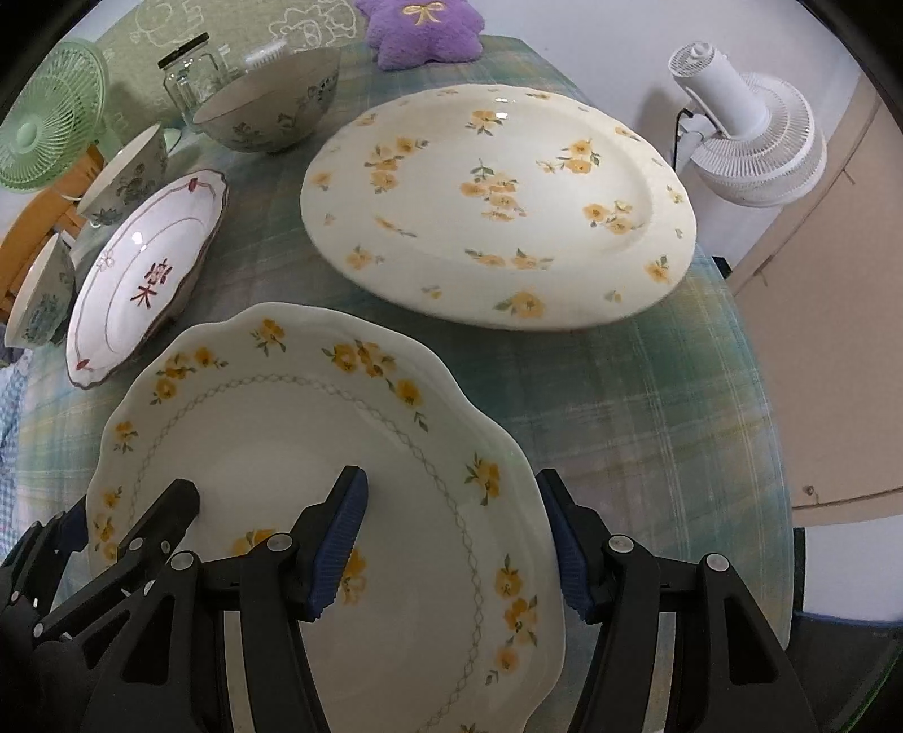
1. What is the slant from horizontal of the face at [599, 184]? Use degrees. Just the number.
24
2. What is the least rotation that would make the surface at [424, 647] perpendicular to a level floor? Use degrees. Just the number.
62
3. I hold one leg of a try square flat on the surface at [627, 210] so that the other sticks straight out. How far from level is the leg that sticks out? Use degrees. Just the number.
47
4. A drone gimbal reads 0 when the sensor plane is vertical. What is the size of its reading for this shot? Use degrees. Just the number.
68
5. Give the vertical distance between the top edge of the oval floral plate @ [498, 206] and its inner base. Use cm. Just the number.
3.0
